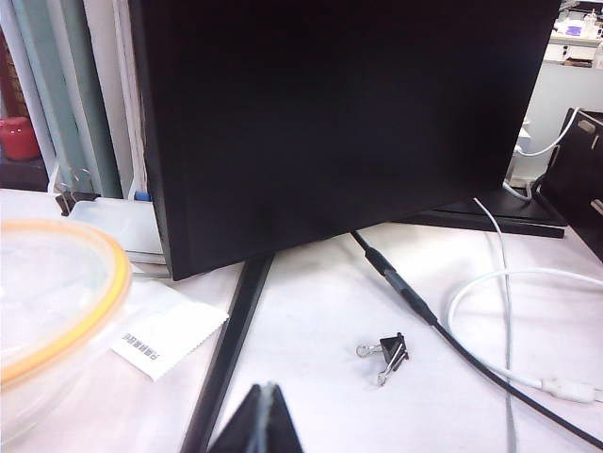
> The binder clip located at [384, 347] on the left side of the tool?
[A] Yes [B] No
B
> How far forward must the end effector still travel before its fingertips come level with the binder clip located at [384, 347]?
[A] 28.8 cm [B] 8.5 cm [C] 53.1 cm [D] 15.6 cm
D
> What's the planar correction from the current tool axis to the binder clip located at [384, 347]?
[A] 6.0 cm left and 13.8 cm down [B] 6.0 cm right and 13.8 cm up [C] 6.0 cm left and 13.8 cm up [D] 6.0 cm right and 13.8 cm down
D
